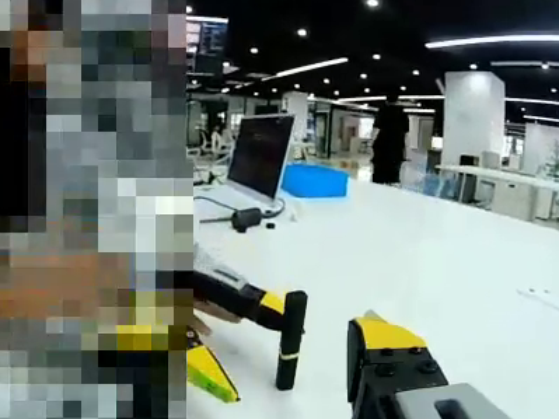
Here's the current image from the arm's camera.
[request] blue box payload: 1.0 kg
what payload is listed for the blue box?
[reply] 1.0 kg
[request] distance from camera to the spot at (345,418)?
[reply] 19.8 cm
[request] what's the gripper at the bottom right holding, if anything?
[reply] Nothing visible is held in the gripper at the bottom right.
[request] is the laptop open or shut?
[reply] The laptop is open with its screen up.
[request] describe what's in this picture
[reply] A wide white table in an open office with a laptop, a blue box, a dark cable and black-and-yellow gripper parts in front, a person in black in the background, and the left side pixelated.
[request] Between the blue tray located at (315,181) and the open laptop located at (258,157), which is at greater depth?
[reply] the blue tray
